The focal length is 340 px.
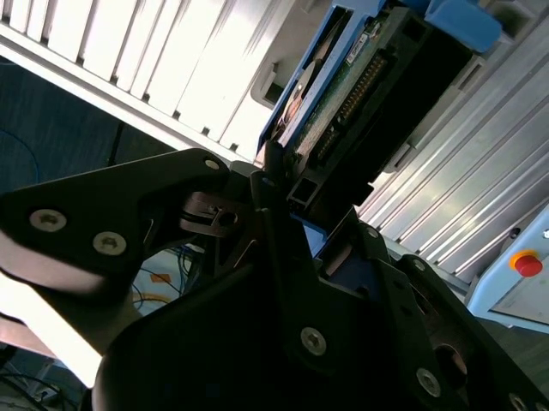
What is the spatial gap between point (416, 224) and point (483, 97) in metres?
0.186

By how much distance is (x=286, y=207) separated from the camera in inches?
4.23

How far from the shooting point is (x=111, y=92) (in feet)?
1.311

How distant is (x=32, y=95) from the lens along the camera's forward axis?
1222mm

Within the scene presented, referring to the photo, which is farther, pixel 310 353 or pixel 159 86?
pixel 159 86

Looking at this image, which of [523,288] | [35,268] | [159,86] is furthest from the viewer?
[523,288]

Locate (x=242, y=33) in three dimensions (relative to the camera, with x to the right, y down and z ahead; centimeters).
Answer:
(-3.4, -18.2, 36.2)

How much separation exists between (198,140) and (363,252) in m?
0.354

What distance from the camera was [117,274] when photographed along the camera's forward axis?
0.067 m

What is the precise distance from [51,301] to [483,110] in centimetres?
45.8

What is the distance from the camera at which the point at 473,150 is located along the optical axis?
42.2 centimetres

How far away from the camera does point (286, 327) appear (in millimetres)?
68

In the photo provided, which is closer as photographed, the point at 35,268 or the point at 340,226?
the point at 35,268

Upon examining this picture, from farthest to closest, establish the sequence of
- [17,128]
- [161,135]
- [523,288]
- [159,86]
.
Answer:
[17,128]
[523,288]
[161,135]
[159,86]

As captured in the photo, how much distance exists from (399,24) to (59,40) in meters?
0.407

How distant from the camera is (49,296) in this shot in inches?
2.66

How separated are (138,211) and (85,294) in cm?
2.4

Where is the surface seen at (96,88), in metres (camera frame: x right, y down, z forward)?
(-0.214, -0.139, 0.405)

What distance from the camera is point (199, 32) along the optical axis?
363 mm

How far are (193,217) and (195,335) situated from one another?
0.055m

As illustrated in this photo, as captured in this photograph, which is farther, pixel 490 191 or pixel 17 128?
pixel 17 128

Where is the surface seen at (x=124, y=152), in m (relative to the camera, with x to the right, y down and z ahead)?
(-0.586, -0.200, 1.328)

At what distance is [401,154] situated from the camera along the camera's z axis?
0.399 m
